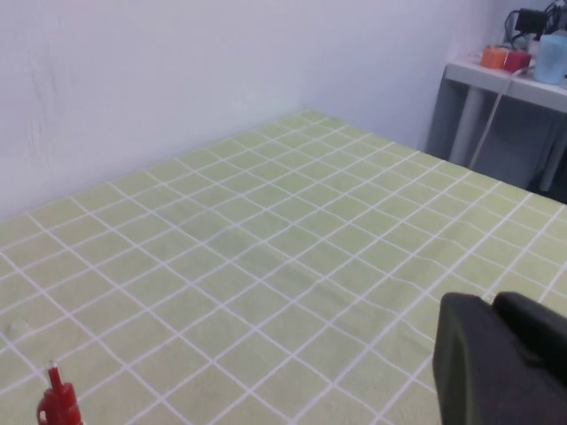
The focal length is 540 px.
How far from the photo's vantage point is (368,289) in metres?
0.49

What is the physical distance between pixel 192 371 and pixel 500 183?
18.57 inches

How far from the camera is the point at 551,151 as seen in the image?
7.034ft

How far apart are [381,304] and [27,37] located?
1.340 ft

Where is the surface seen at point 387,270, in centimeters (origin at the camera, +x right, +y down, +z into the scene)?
(10.6, 4.9, 51.8)

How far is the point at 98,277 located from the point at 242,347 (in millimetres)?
152

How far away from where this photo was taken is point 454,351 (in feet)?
0.34

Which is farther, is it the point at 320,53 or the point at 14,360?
the point at 320,53

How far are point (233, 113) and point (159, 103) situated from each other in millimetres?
128

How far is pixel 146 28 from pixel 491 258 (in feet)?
1.44

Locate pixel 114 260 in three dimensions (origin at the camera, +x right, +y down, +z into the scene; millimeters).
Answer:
(-152, 38, 503)

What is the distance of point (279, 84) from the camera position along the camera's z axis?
794 millimetres

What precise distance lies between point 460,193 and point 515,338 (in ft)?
1.94

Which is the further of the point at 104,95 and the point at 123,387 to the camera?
the point at 104,95

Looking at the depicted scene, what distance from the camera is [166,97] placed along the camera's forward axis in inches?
25.64

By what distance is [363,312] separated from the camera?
1.526 ft

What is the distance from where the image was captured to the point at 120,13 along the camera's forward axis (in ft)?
1.85

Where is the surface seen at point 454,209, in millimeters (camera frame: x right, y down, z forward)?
(204, -12, 623)

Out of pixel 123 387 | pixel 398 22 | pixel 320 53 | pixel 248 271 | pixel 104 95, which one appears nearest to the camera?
pixel 123 387

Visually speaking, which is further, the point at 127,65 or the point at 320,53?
the point at 320,53

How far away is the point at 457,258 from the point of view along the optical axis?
1.775 feet

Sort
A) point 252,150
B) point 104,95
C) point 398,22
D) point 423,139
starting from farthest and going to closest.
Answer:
point 423,139 > point 398,22 > point 252,150 > point 104,95

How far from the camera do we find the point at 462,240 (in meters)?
0.57
